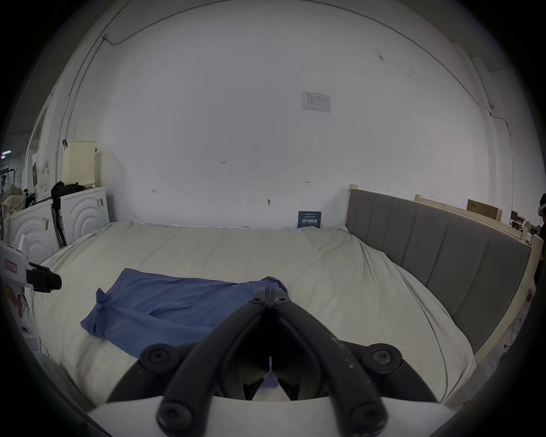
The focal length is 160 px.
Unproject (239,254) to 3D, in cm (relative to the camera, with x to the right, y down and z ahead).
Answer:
(-15.3, 16.3, 71.4)

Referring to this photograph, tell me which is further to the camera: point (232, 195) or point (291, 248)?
point (232, 195)

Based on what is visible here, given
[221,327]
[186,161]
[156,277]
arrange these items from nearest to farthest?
[221,327] < [156,277] < [186,161]

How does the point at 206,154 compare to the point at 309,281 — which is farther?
the point at 206,154

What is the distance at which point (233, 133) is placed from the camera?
1037 mm

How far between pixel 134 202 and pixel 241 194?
3.477 feet

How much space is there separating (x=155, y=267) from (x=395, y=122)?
196.2cm

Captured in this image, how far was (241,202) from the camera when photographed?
3.820ft

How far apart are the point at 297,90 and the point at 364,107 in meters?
0.577

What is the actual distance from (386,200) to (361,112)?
85.4 centimetres

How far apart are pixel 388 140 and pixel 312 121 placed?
70.0cm

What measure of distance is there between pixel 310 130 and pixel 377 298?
1.103m

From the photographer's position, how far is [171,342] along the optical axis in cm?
25.4

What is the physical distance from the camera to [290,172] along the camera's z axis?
112.2 centimetres

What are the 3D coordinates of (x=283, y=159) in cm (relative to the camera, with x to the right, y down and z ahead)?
(7.6, -42.3, 109.7)

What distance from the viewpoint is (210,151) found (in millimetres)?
1064

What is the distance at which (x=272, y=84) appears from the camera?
3.084 ft

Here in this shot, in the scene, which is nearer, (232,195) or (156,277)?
(156,277)

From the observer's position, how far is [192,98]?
36.90 inches

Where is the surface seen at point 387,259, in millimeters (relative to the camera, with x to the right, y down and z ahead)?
(494, 177, 571)

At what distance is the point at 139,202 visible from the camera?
113.8 cm

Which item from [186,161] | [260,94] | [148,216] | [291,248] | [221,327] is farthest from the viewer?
[148,216]

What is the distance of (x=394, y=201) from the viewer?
1.951ft
